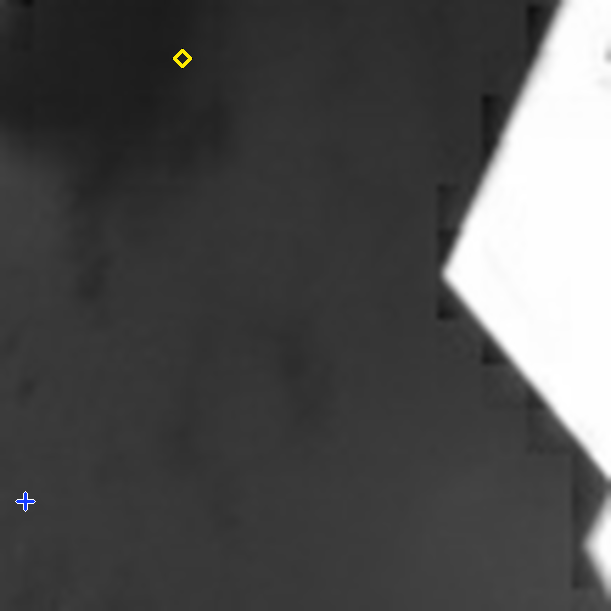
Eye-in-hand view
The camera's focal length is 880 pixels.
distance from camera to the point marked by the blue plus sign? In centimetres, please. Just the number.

22.0

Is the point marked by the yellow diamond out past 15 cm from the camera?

yes

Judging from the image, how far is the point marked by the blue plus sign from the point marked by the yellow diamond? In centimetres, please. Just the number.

7.5

